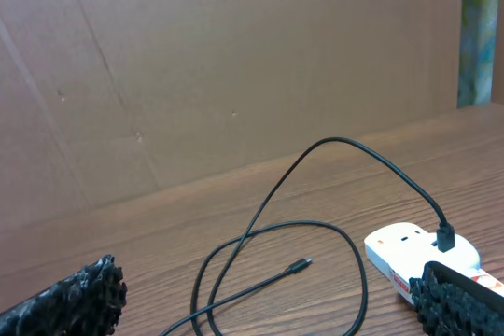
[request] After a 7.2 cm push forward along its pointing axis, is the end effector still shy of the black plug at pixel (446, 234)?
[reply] yep
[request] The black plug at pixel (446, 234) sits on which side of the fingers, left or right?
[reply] right
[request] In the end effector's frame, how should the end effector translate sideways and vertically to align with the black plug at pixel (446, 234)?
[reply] 14.6 cm right, 8.8 cm down
